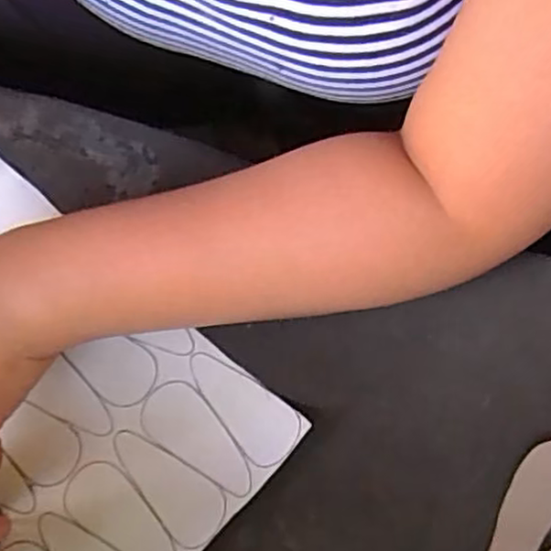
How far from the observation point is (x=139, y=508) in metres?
0.333

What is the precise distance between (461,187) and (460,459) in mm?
140

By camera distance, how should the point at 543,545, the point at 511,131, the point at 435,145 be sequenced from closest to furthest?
1. the point at 511,131
2. the point at 435,145
3. the point at 543,545

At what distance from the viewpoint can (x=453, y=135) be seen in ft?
0.821

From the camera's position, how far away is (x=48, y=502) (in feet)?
1.120

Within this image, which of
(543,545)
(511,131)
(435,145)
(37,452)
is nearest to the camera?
(511,131)

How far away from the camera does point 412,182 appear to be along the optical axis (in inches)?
10.66

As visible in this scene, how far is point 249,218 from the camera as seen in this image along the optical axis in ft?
0.916

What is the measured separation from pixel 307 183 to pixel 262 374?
4.40 inches

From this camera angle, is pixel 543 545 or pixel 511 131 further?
pixel 543 545

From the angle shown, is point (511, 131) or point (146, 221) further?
point (146, 221)

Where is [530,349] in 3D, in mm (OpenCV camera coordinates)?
(132, 38, 320)

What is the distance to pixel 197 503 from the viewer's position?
12.80 inches

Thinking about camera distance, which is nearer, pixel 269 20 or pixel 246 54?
pixel 269 20

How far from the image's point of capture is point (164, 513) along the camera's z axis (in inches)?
12.94

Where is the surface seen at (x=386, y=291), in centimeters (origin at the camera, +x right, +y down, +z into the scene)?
(5.2, 0.8, 29.4)

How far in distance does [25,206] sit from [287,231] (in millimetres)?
169

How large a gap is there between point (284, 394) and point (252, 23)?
17.7cm

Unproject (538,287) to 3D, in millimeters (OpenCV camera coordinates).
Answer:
(137, 7, 323)

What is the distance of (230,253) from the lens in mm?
279

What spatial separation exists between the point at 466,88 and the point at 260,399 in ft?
0.597

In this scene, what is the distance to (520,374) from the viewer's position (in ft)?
1.043

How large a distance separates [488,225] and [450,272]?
0.031 m
